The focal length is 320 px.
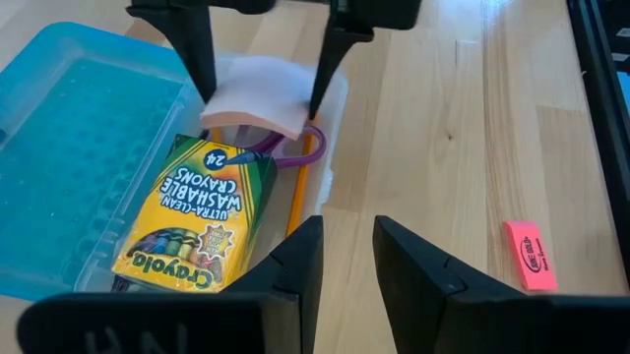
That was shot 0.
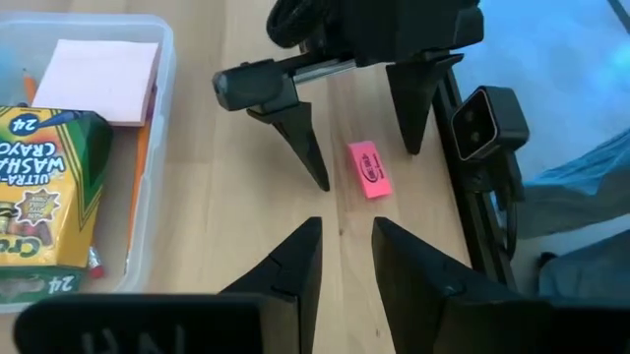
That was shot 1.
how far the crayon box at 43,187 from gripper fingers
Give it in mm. That's about 182 millimetres.
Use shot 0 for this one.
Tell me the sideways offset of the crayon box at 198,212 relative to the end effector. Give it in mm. Best guess: 84 millimetres left.
